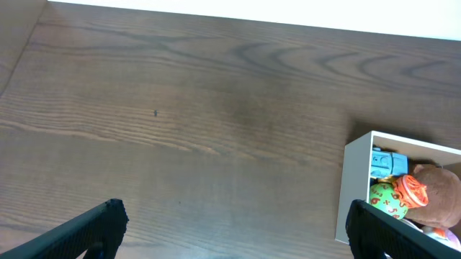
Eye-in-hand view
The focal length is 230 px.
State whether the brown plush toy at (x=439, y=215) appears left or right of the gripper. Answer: right
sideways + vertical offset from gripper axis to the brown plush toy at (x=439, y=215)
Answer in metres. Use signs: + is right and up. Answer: [0.333, -0.214]
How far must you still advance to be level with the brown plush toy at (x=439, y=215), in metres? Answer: 0.202
